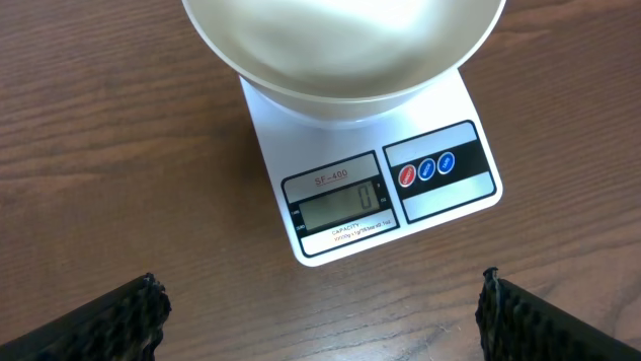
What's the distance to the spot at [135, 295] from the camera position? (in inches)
Maybe 3.3 inches.

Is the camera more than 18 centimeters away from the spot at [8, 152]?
Yes.

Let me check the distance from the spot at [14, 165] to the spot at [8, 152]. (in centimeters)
About 1.2 centimeters.

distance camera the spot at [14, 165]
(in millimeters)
245 millimeters from the camera.

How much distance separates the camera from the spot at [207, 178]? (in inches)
9.5 inches from the camera.

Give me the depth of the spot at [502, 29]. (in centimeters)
The camera is 26.6 centimeters from the spot at [502, 29].

